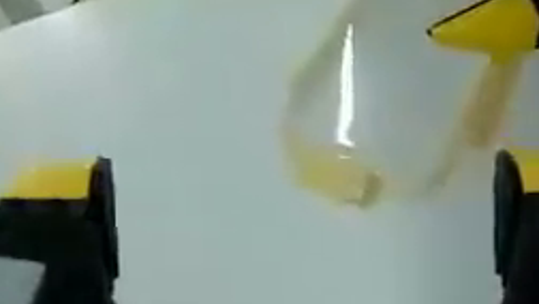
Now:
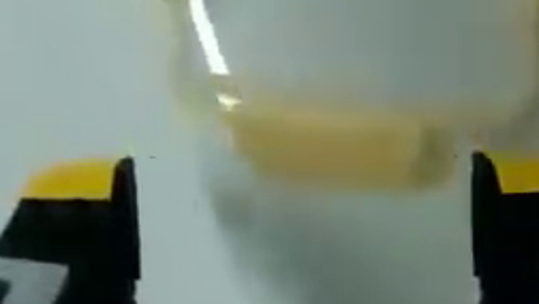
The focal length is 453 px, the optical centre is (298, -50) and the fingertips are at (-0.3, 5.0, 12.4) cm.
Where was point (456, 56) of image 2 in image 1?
[407, 144]
